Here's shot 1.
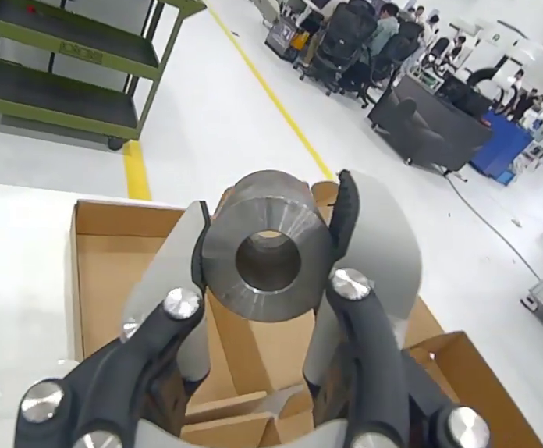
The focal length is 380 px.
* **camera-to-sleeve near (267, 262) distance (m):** 0.1
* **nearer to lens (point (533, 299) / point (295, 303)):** point (295, 303)
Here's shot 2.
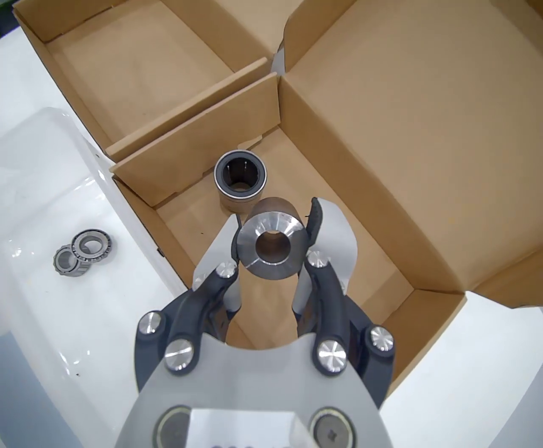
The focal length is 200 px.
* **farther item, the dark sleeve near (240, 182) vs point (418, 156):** dark sleeve near (240, 182)
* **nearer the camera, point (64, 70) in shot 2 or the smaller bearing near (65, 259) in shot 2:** smaller bearing near (65, 259) in shot 2
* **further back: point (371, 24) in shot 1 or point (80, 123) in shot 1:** point (371, 24) in shot 1
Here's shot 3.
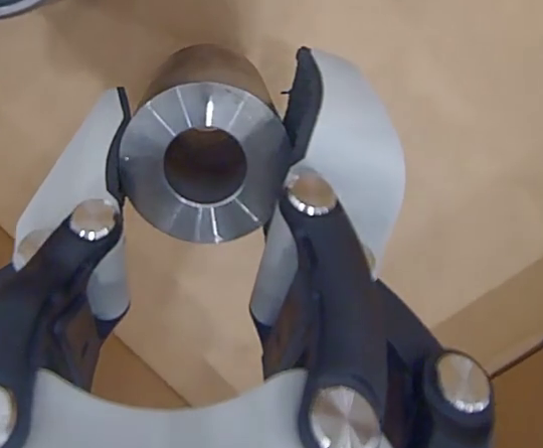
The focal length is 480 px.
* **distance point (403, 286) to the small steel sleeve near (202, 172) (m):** 0.1
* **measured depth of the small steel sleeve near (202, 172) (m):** 0.1
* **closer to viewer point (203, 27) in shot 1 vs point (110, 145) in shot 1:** point (110, 145) in shot 1
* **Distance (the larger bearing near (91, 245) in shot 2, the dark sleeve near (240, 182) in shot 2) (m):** 0.2
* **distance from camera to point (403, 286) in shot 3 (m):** 0.2
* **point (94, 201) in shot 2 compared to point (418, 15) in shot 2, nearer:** point (418, 15) in shot 2
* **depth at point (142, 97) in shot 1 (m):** 1.7
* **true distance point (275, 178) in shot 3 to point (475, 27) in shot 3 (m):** 0.1
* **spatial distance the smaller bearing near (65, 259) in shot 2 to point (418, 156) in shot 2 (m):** 0.4
